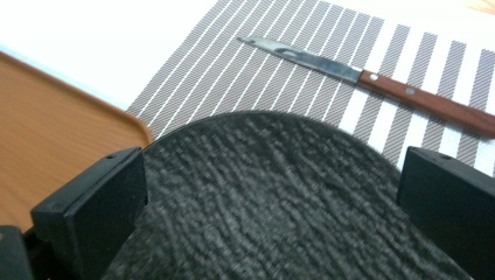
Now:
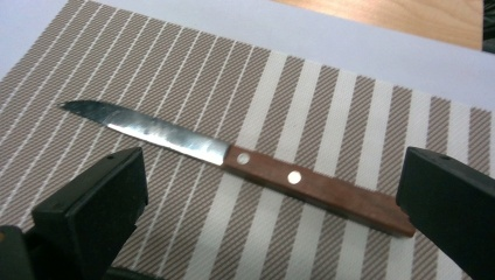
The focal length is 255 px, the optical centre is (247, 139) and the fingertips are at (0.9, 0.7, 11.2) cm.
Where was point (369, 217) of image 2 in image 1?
[467, 122]
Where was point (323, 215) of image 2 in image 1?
[428, 117]
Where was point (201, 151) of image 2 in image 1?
[341, 72]
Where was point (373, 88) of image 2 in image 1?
[464, 48]
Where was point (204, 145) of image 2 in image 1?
[343, 69]
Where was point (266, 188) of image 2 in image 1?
[386, 98]
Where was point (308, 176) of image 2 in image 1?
[420, 91]
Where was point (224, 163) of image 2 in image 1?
[359, 80]
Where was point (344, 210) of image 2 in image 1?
[447, 116]
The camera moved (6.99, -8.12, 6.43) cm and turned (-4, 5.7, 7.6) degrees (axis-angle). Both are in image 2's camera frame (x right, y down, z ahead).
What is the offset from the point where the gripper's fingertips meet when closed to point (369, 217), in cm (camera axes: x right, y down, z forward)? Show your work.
Match in image 1: (467, 122)
Lens distortion: small
Corrected for the turn = (467, 122) rotated by (4, -5.7, -7.6) degrees = (423, 80)
Shift in y = 80 - 217 = -137 px
Pixels from centre = 80 - 139 = -59 px
Depth = (focal length × move down - pixels from centre × move ahead) / shift = (255 × (-8.12) - (-59) × 6.43) / (-137) = (-2070.6 - (-379.37)) / (-137) = -1691.23 / (-137) = 12.3 cm
Right of the camera = (x - centre x) × depth / focal length = (369 - 247) × 12.3 / 255 = 5.9 cm
Down from the camera = (y - centre y) × depth / focal length = (217 - 139) × 12.3 / 255 = 3.8 cm
From the fingertips = (right, down, depth) - fingertips = (5.9, 3.8, 12.3) - (0.9, 0.7, 11.2) = (5.0, 3.1, 1.1) cm
Between the fingers? no
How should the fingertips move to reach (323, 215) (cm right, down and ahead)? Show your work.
Match in image 1: (428, 117)
Lens distortion: small
Corrected for the turn = (428, 117) rotated by (4, -5.7, -7.6) degrees = (389, 80)
Shift in y = 80 - 215 = -135 px
Pixels from centre = 80 - 139 = -59 px
Depth = (focal length × move down - pixels from centre × move ahead) / shift = (255 × (-8.12) - (-59) × 6.43) / (-135) = (-2070.6 - (-379.37)) / (-135) = -1691.23 / (-135) = 12.5 cm
Right of the camera = (x - centre x) × depth / focal length = (323 - 247) × 12.5 / 255 = 3.7 cm
Down from the camera = (y - centre y) × depth / focal length = (215 - 139) × 12.5 / 255 = 3.7 cm
From the fingertips = (right, down, depth) - fingertips = (3.7, 3.7, 12.5) - (0.9, 0.7, 11.2) = (2.8, 3.0, 1.3) cm
Between the fingers? no
